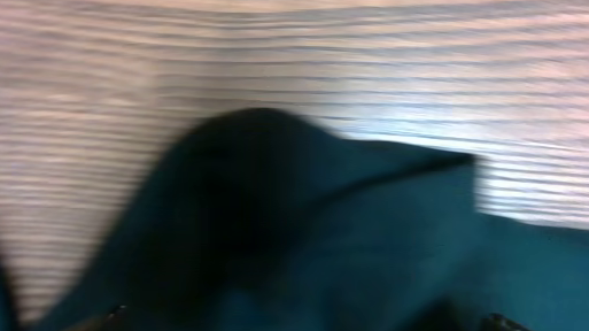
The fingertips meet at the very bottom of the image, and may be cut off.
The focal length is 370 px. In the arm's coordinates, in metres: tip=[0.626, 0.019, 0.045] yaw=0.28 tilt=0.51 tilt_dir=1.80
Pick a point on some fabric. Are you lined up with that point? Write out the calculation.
Fabric: pixel (303, 261)
Where the gripper would land: (300, 292)
Offset right in the picture ≈ 0.001 m
Offset up in the picture ≈ 0.011 m
Picture right, in the arm's axes = (cos(yaw), sin(yaw)) = (cos(0.28), sin(0.28)) = (0.961, 0.276)
Picture up, in the arm's axes = (-sin(yaw), cos(yaw)) = (-0.276, 0.961)
Move = offset right · picture right + offset up · picture up = 0.001 · (0.961, 0.276) + 0.011 · (-0.276, 0.961) = (-0.002, 0.011) m
New position = tip + move = (0.626, 0.019) + (-0.002, 0.011) = (0.624, 0.030) m
Distance to move = √((-0.002)² + 0.011²) = 0.011 m
Lined up (within 0.02 m)? 0.011 < 0.02, so yes
